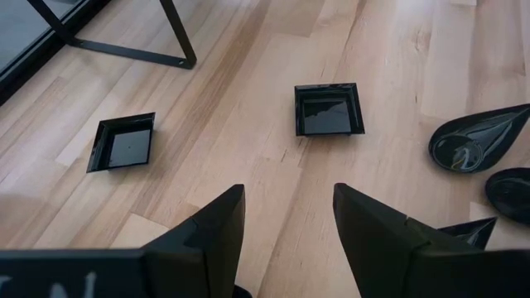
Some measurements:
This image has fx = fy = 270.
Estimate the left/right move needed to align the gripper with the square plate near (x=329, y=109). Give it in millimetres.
Looks like 52 millimetres to the right.
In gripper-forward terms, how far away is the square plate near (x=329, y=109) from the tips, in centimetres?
That'd be 17.4 centimetres.
